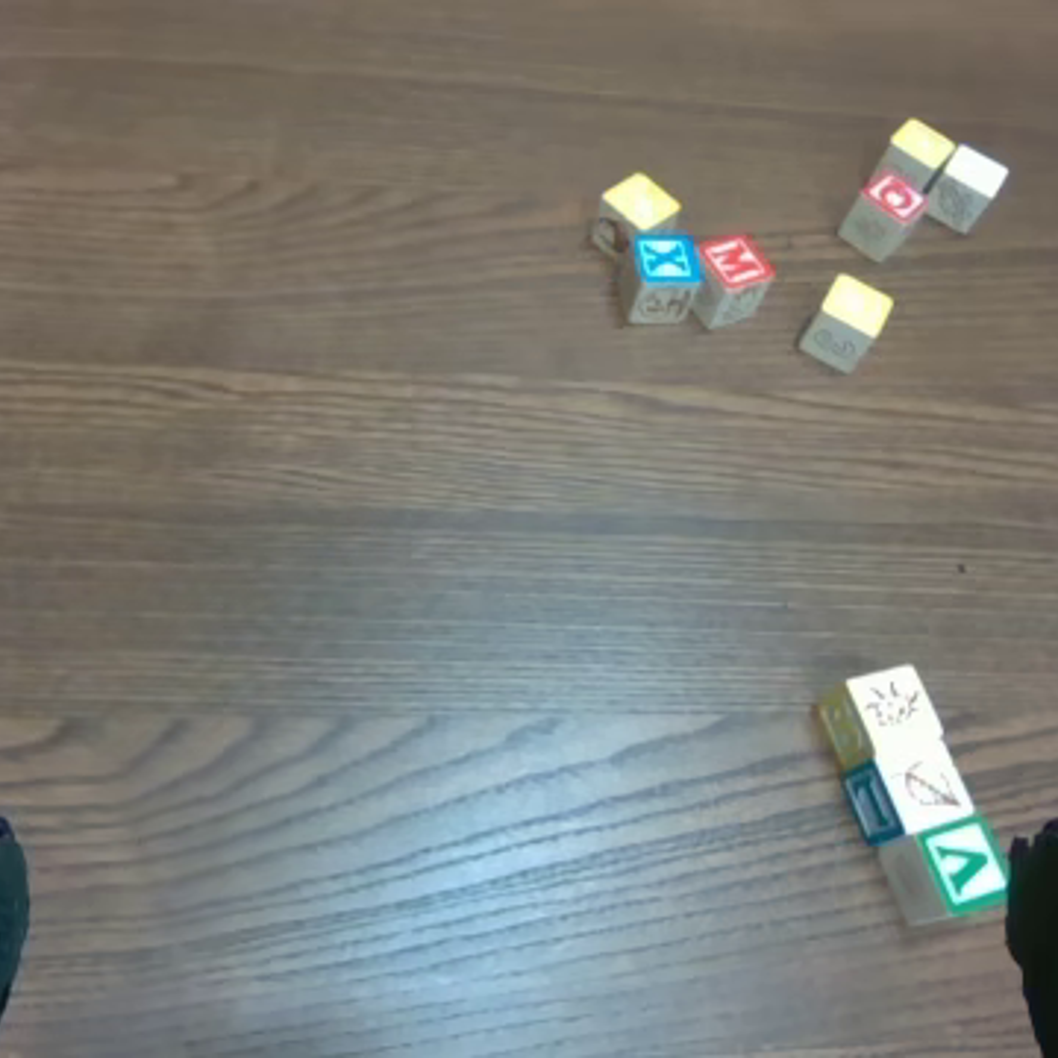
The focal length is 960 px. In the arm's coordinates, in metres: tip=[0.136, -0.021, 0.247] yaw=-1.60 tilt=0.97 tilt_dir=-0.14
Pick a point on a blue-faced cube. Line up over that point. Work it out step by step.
Blue-faced cube: at (659, 280)
Going straight down, the gripper lands at: (380, 995)
Offset right in the image ≈ 0.108 m
Offset up in the image ≈ 0.306 m
Image right, in the arm's axes = (cos(yaw), sin(yaw)) = (cos(-1.60), sin(-1.60)) = (-0.029, -1.000)
Image up, in the arm's axes = (-sin(yaw), cos(yaw)) = (1.000, -0.029)
Move = offset right × image right + offset up × image up = 0.108 × (-0.029, -1.000) + 0.306 × (1.000, -0.029) = (0.303, -0.117) m
Target = tip + move = (0.136, -0.021) + (0.303, -0.117) = (0.439, -0.138) m
Length of the move = √(0.303² + (-0.117)²) = 0.325 m
Already lined up (within 0.02 m)? 0.325 ≥ 0.02, so no
